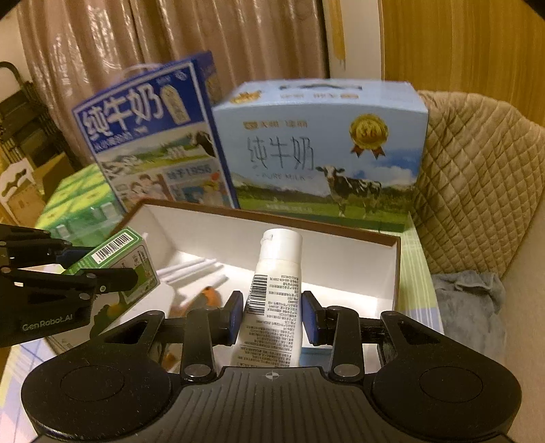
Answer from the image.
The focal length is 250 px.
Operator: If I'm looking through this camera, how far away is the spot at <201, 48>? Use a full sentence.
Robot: In this image, the depth of the spot at <201, 48> is roughly 855 millimeters.
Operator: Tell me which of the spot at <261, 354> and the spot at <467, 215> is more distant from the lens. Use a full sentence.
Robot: In terms of distance to the camera, between the spot at <261, 354> and the spot at <467, 215> the larger belongs to the spot at <467, 215>.
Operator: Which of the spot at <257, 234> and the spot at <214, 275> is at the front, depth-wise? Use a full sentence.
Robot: Of the two, the spot at <257, 234> and the spot at <214, 275>, the one nearest the camera is the spot at <257, 234>.
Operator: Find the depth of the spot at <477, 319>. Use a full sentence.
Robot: From where the picture was taken, the spot at <477, 319> is about 439 millimeters away.
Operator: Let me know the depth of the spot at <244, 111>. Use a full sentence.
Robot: The range from the camera to the spot at <244, 111> is 275 millimeters.
